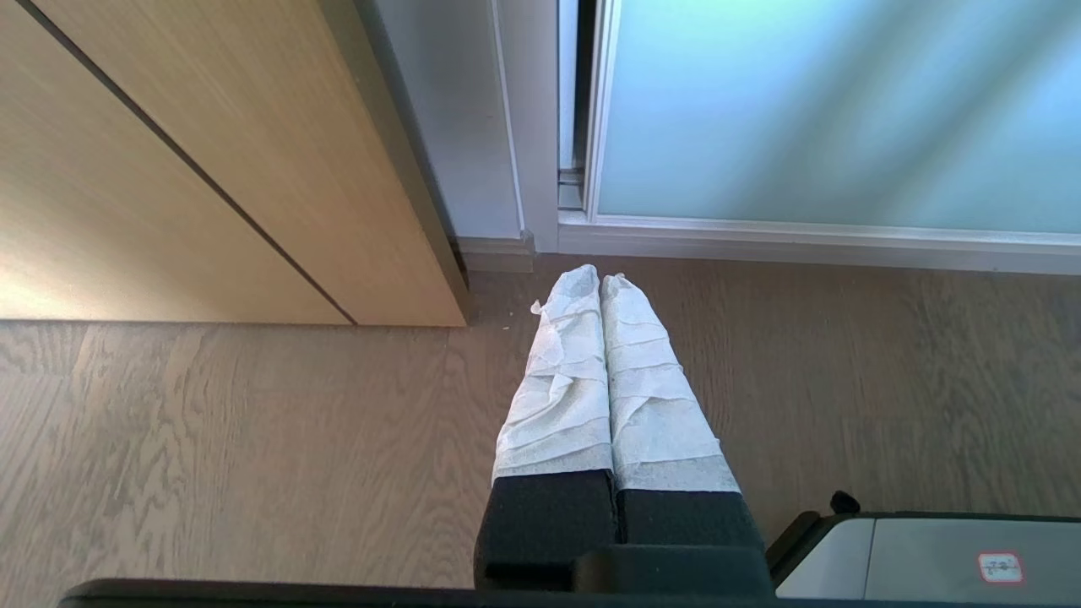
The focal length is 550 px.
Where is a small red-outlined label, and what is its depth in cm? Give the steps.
Location: (1000, 564)
Edges: (979, 567), (1022, 567)
Apparent size = 1022 − 979 = 43 px
Real size ≈ 3.3 cm
Distance = focal length × real size / apparent size = 550 × 3.3 / 43 = 42.2 cm
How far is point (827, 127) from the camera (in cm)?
57.2
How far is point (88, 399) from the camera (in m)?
0.766
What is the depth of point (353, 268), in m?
0.595
